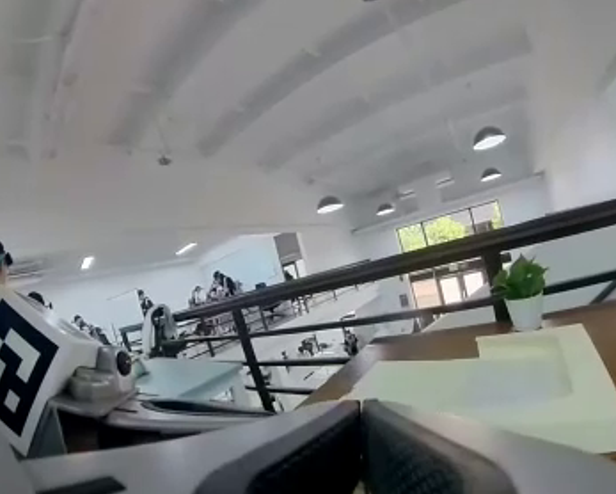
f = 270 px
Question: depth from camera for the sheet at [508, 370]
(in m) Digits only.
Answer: 0.41

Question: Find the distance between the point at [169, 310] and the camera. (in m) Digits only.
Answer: 2.13

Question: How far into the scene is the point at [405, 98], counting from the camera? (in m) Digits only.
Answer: 3.92

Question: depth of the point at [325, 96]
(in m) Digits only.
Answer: 3.85

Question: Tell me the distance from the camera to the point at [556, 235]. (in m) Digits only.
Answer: 0.61

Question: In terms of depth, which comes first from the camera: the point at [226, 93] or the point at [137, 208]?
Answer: point at [226, 93]

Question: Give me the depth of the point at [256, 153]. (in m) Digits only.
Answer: 4.91

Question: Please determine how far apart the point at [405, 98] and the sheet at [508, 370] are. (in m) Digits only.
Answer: 4.56

